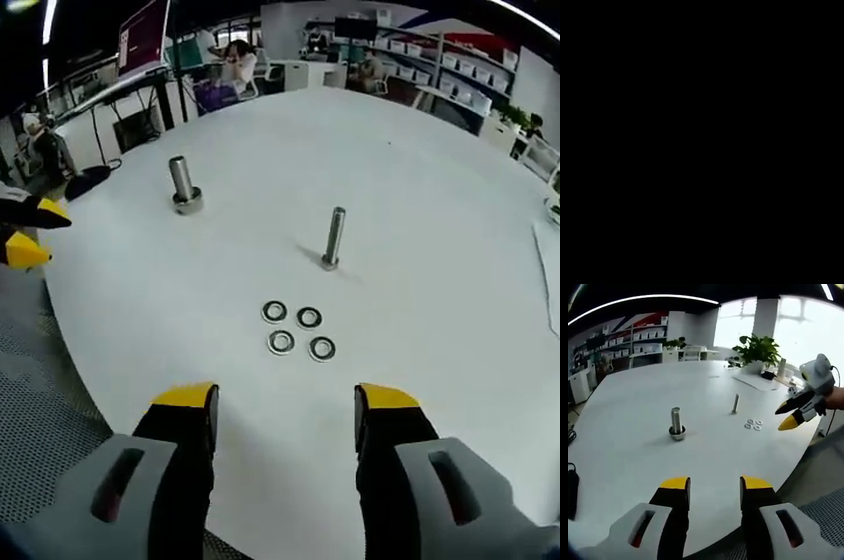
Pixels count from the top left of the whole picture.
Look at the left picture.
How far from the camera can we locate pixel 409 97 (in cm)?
297.6

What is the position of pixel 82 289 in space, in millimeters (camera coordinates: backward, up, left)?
(-211, -10, 222)

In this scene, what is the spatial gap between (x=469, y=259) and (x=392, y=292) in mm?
128

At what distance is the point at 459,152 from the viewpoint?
0.434 meters

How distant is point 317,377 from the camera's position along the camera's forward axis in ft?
0.533

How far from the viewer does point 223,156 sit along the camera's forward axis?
1.198ft

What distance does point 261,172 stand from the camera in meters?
0.325

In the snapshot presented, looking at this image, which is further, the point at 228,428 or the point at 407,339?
the point at 407,339

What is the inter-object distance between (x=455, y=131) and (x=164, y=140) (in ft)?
2.982

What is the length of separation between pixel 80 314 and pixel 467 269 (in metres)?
0.420

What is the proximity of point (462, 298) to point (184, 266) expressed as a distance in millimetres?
275

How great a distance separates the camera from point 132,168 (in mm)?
380

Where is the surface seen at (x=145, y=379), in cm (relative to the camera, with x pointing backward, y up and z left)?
(-15.9, -7.7, 10.4)

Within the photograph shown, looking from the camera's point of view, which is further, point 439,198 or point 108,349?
point 439,198

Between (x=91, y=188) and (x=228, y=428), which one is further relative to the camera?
(x=91, y=188)

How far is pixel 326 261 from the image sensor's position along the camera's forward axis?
0.218 m

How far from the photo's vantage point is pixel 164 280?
0.708 ft

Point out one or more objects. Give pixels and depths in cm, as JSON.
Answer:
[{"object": "thicker stud", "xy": [183, 186], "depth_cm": 25.0}, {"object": "thin threaded stud", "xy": [333, 239], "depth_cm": 19.5}]
